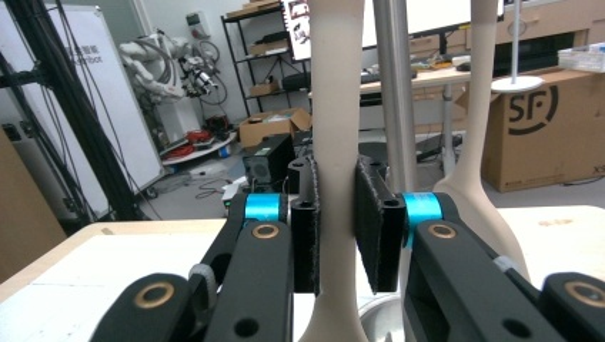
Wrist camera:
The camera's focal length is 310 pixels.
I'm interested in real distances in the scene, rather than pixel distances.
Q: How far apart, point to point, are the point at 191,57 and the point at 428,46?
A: 2.27 m
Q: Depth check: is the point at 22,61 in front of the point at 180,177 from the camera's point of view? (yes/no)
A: yes
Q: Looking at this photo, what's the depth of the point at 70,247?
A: 0.63 m
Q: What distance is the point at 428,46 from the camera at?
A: 2.16 m
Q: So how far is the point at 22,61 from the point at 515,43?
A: 2.23 m
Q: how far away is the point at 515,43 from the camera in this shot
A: 1.29 m
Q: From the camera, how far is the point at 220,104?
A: 3.46 m
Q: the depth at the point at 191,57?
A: 3.16 m
